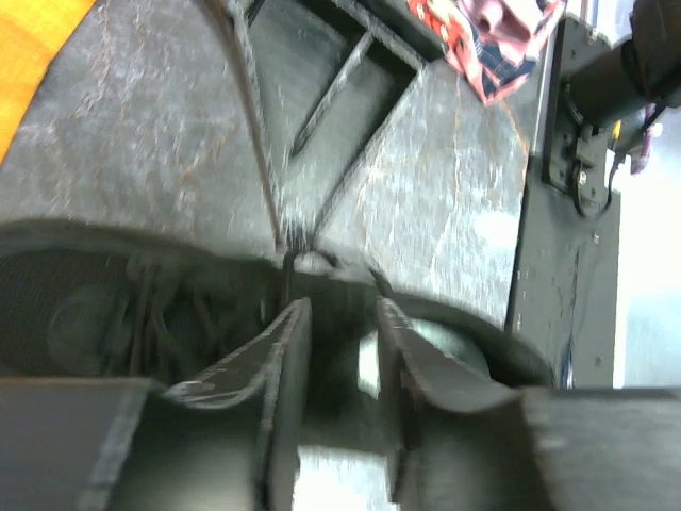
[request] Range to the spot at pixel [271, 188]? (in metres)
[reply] 0.146 metres
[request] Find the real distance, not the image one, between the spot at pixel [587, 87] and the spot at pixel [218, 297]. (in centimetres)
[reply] 37.5 centimetres
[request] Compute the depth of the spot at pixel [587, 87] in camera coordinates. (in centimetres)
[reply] 36.6 centimetres
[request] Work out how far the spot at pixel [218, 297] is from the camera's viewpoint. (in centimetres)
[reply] 15.3 centimetres
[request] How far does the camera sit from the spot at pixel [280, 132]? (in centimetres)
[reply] 14.1 centimetres
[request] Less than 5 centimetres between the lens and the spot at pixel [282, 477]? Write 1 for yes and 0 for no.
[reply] 0
